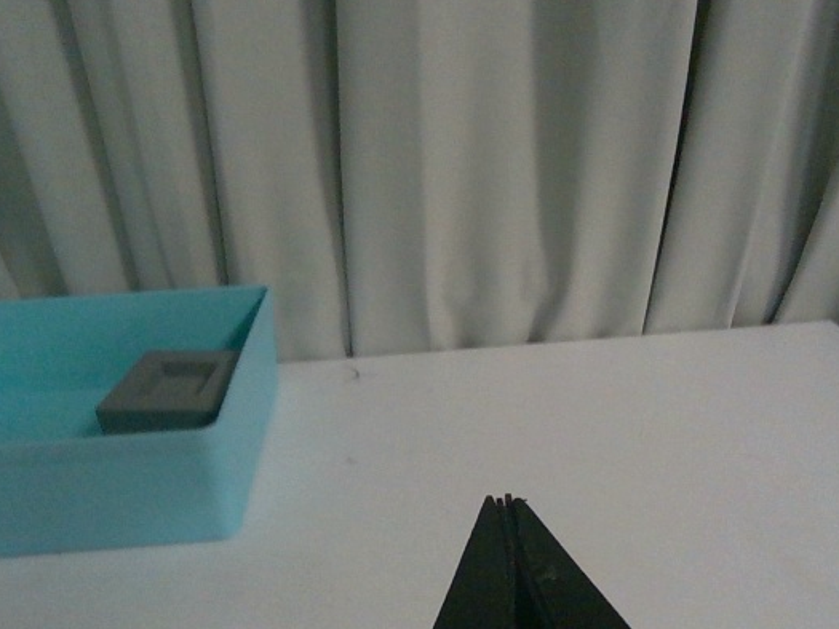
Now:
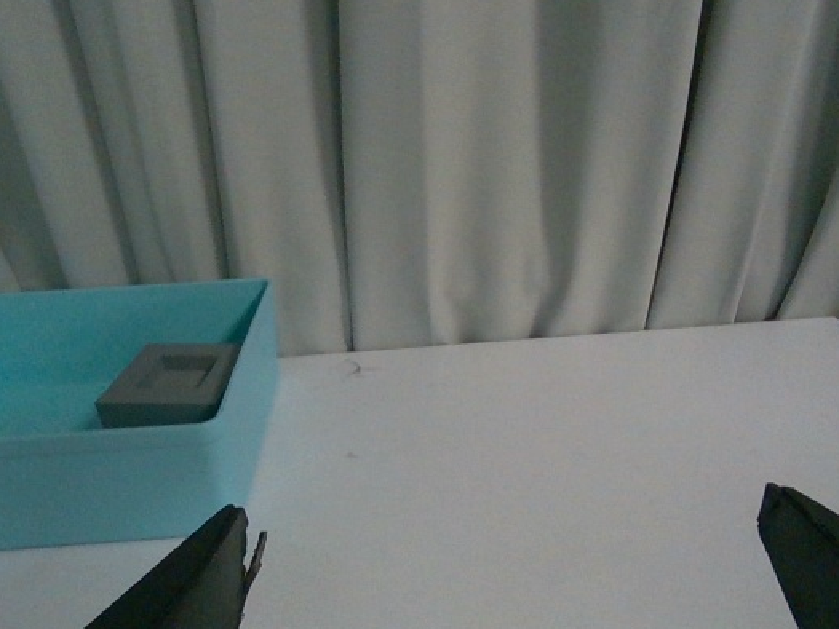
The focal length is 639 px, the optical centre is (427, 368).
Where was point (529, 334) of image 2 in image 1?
[527, 339]
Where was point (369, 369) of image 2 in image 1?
[368, 375]
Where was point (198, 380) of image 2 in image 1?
[198, 387]
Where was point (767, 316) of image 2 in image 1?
[765, 319]
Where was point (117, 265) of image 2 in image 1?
[116, 272]
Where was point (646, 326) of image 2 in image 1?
[643, 330]
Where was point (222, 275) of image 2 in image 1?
[221, 280]
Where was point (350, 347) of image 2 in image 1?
[349, 352]
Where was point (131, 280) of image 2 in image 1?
[131, 286]
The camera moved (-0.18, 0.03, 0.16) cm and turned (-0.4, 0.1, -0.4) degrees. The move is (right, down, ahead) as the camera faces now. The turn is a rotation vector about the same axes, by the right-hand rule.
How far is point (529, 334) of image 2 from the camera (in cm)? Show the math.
Match in image 1: (527, 339)
Lens distortion: small
Corrected for the turn = (527, 339) rotated by (0.4, -0.1, 0.4) degrees = (526, 335)
Parallax in x = 526 - 529 = -3 px, too small to triangulate
Depth ≈ 71.9 cm
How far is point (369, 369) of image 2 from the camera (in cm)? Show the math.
Match in image 1: (368, 375)
Lens distortion: small
Corrected for the turn = (368, 375) rotated by (0.4, -0.1, 0.4) degrees = (367, 370)
Parallax in x = 367 - 369 = -2 px, too small to triangulate
Depth ≈ 66.3 cm
